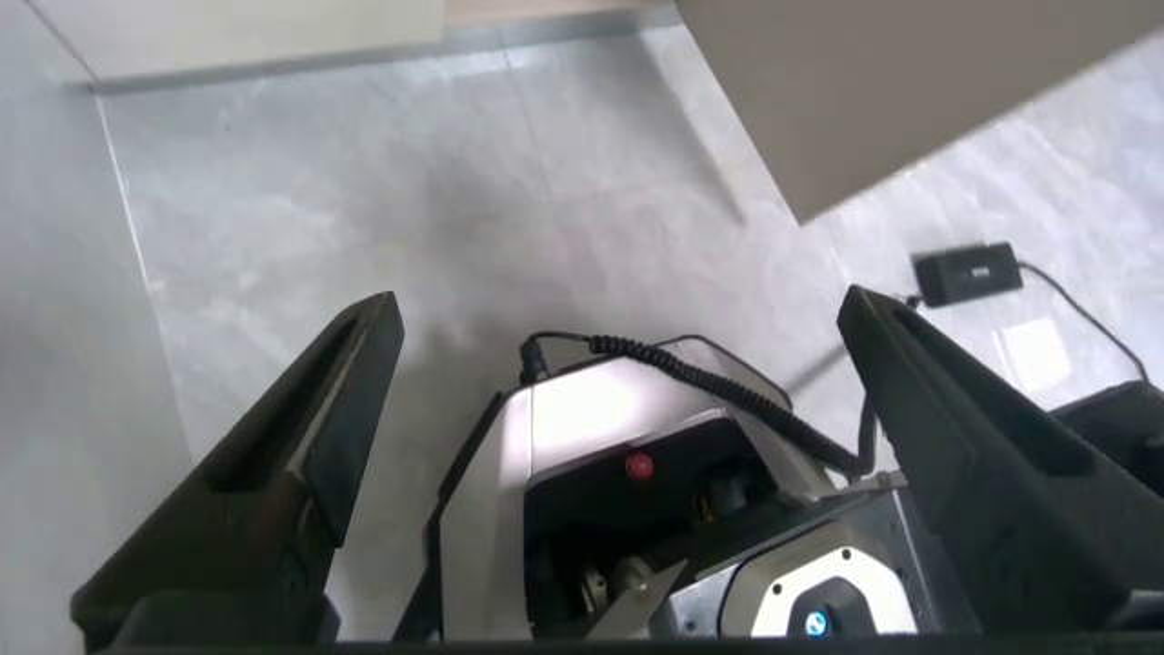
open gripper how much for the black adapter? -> The black adapter: about 102 mm.
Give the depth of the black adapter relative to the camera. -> Close to 1098 mm.
